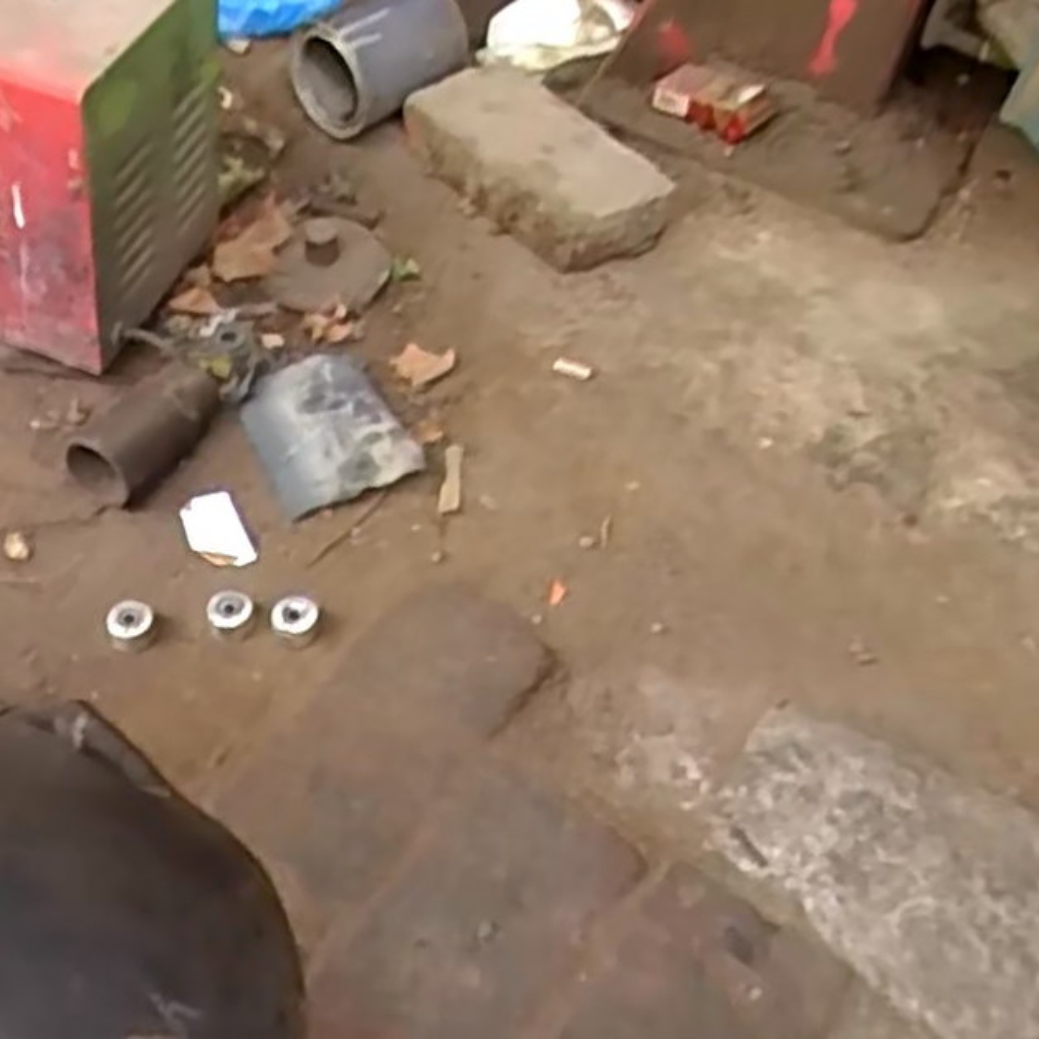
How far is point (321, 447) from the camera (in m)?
0.918
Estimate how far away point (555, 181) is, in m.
1.017
